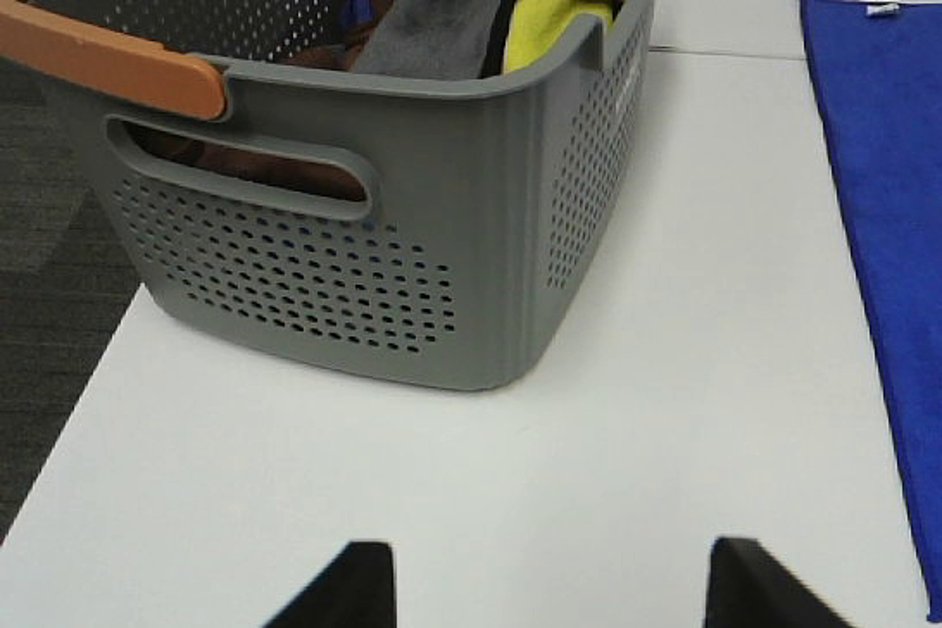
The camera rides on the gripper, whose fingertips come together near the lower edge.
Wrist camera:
How far would my fingertips travel in a straight line to get to the orange handle located at 114,66? Measure in mm. No need to be exact. Tell me briefly.
Answer:
Close to 307 mm.
